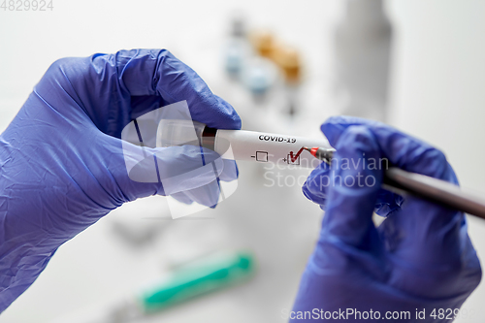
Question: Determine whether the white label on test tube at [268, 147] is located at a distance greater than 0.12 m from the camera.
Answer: yep

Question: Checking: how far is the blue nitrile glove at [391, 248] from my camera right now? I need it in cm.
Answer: Close to 21.8 cm.

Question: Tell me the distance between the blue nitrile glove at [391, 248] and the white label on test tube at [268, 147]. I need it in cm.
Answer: Best guess: 8.4 cm.

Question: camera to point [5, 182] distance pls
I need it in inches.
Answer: 10.2 in, roughly.

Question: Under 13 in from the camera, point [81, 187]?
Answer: yep

